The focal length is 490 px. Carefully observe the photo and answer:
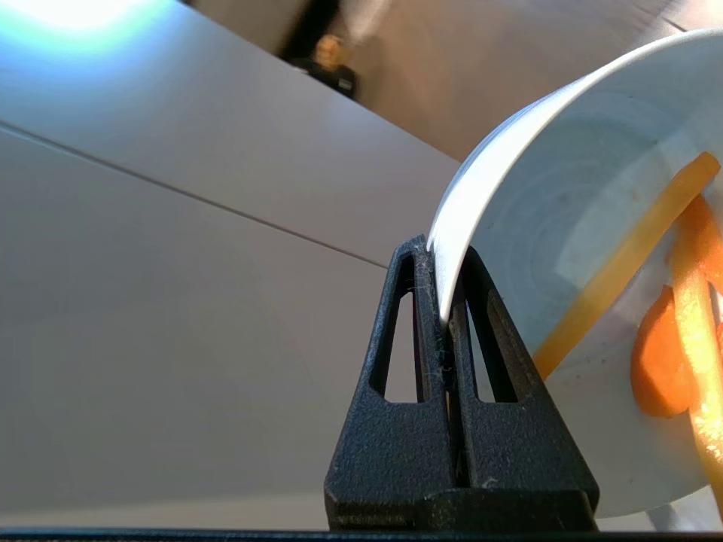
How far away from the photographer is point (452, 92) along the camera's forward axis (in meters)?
1.133

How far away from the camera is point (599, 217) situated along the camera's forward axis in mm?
171

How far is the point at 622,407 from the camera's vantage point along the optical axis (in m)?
0.175

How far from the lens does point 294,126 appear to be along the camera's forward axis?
0.553 metres

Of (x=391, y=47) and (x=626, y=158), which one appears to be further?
(x=391, y=47)

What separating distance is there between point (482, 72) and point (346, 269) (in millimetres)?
817

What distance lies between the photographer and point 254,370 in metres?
0.308

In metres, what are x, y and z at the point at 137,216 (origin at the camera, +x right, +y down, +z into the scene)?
(-0.147, -0.036, 0.332)

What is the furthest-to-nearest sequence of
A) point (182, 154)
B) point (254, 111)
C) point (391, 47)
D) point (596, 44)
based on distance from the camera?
point (391, 47), point (596, 44), point (254, 111), point (182, 154)

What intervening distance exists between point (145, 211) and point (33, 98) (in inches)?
4.31

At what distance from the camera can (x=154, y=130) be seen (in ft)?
1.315

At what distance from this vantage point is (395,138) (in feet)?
2.362

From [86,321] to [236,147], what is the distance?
0.783 feet

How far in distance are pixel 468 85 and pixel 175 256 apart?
93.6 centimetres

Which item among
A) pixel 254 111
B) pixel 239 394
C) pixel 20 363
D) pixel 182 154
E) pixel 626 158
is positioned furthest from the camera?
pixel 254 111

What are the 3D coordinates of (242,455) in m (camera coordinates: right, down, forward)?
(-0.064, 0.099, 0.267)

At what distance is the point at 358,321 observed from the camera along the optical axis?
0.398 metres

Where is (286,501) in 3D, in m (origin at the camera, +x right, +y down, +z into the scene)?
(-0.040, 0.123, 0.264)

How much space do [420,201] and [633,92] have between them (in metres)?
0.492

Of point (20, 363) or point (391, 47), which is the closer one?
point (20, 363)

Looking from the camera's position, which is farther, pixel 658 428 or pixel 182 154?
pixel 182 154

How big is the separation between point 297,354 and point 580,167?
0.757 ft

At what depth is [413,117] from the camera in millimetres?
1235
